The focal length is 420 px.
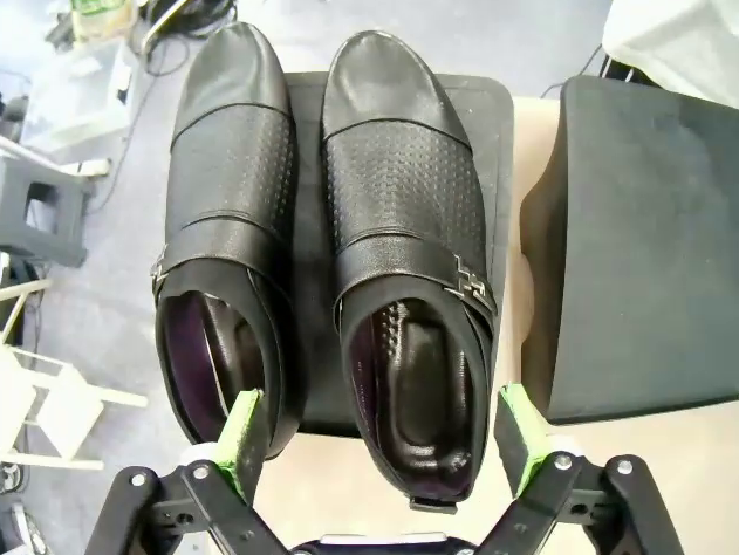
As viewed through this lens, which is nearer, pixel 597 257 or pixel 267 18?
pixel 597 257

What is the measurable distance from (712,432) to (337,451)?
0.396m

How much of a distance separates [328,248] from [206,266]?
9.7 centimetres

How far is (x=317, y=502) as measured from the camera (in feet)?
1.153

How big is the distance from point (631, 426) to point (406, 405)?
0.909 ft

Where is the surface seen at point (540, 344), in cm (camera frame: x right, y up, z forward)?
(13.4, -5.2, 31.0)

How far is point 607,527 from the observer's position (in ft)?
0.269

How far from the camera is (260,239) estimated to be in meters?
0.209

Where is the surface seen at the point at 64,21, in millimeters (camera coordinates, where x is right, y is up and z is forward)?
(-1295, 1099, 1216)

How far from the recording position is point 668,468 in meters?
0.323

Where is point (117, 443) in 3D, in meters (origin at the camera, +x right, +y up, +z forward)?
(-0.911, -0.598, 1.260)

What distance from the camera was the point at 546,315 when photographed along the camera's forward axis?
30.2 cm

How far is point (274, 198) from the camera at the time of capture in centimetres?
22.4

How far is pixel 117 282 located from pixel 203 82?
1324 millimetres

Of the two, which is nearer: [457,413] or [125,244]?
[457,413]

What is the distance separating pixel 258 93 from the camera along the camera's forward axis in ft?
0.762

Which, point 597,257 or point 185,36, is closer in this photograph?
point 597,257

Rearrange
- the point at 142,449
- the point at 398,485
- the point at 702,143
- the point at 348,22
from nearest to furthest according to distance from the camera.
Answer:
1. the point at 398,485
2. the point at 702,143
3. the point at 142,449
4. the point at 348,22

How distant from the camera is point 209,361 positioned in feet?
0.769

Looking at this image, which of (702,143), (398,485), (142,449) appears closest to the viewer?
(398,485)

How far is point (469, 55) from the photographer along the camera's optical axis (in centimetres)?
130.0

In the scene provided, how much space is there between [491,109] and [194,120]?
189 millimetres

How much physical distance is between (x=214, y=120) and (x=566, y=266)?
0.804ft
